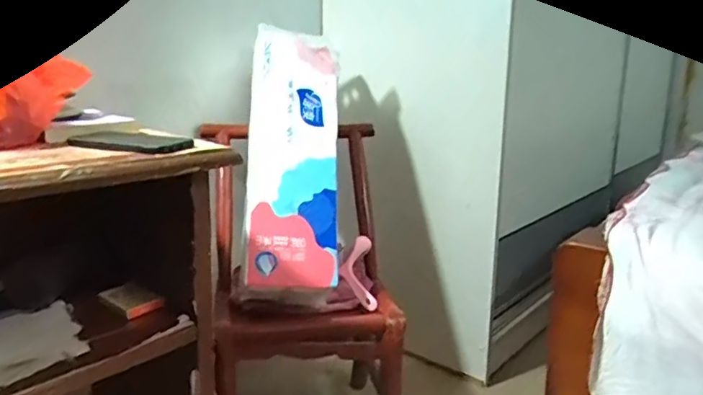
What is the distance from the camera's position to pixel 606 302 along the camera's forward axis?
99.2 cm

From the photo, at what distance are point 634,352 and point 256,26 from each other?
3.245 ft

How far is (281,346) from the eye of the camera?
1.149 meters

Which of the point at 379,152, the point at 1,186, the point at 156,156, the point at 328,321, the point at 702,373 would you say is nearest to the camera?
the point at 1,186

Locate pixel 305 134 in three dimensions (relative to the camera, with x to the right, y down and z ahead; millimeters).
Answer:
(-94, -127, 1151)

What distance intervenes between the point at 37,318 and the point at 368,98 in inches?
35.17

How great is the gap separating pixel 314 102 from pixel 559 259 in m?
0.565

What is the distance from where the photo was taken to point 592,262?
3.313 ft

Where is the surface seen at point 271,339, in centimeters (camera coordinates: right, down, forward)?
(-15.9, 28.5, 114.1)

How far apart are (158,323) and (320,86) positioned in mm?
570

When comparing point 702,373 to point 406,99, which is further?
point 406,99

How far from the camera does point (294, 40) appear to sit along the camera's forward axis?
120.6 cm

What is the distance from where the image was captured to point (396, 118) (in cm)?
140.1

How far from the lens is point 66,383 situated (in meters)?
0.738

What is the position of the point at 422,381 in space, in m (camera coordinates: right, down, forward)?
(0.179, 0.465, 1.438)

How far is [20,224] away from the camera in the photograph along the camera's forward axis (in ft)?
3.105

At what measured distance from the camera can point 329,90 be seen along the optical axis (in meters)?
1.180

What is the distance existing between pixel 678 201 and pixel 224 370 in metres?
1.062

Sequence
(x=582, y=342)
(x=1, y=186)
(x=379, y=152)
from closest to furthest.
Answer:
(x=1, y=186), (x=582, y=342), (x=379, y=152)

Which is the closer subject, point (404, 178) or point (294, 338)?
point (294, 338)

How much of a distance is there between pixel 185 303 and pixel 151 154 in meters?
0.251

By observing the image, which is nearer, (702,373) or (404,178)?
(702,373)

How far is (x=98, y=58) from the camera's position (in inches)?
46.26
